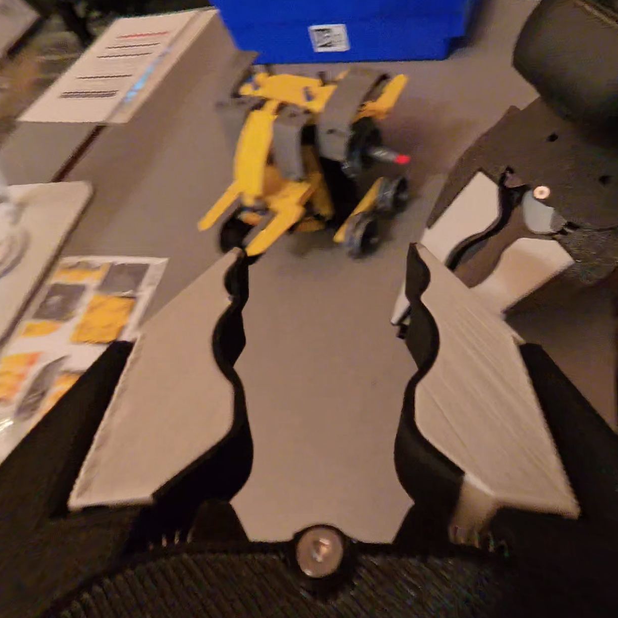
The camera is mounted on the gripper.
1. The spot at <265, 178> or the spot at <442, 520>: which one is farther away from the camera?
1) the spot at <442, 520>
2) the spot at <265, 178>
2
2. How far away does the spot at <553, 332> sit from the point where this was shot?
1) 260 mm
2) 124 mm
1
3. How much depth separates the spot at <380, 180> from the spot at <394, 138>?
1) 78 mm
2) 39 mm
1
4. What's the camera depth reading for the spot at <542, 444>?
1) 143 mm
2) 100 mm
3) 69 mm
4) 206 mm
3
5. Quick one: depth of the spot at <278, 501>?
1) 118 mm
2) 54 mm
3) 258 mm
3
